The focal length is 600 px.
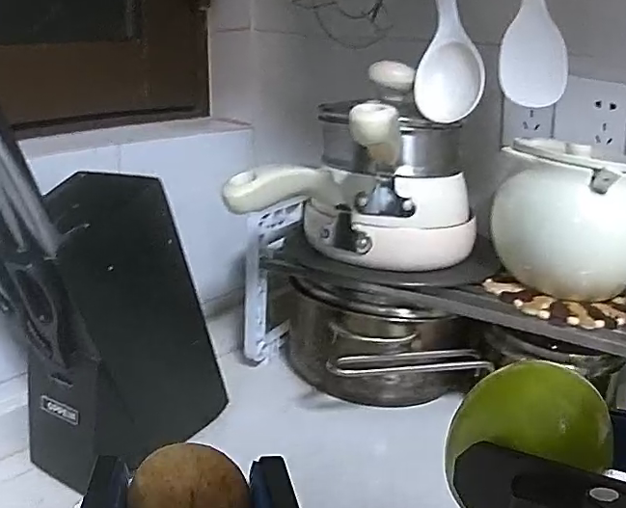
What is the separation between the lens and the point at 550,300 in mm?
506

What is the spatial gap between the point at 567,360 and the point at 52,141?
49.5 cm

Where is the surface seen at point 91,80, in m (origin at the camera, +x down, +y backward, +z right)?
(-0.176, -0.539, -0.210)

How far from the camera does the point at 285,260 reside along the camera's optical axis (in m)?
0.587

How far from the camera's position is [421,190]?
0.537 meters

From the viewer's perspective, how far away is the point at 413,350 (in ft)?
1.780

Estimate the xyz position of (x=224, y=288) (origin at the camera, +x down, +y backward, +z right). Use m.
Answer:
(0.039, -0.659, -0.099)

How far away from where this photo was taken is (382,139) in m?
0.390

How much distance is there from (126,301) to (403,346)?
0.265 meters

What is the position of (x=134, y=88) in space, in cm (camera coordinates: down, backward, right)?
(-17.8, -58.7, -18.0)

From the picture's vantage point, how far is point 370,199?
0.537 meters

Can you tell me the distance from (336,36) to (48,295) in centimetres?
45.3

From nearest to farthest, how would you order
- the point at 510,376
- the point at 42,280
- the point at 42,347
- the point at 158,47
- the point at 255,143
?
the point at 510,376
the point at 42,280
the point at 42,347
the point at 158,47
the point at 255,143

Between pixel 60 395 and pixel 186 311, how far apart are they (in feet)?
0.388

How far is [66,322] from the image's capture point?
0.359 metres

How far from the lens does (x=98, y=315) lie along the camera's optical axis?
0.370m

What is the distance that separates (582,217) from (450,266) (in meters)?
0.140

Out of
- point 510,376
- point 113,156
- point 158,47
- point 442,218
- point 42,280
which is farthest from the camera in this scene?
point 158,47

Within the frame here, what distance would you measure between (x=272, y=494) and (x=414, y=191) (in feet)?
1.501

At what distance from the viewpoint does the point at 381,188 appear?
533 mm

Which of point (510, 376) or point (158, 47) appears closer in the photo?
point (510, 376)

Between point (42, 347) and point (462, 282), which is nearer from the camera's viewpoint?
point (42, 347)
